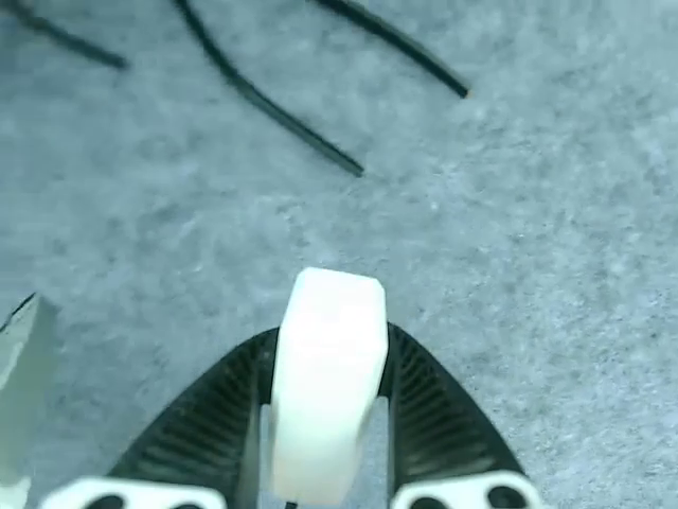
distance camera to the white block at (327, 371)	0.098 meters
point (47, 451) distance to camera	0.234 meters
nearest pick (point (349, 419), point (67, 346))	point (349, 419)
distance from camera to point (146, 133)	0.174 meters
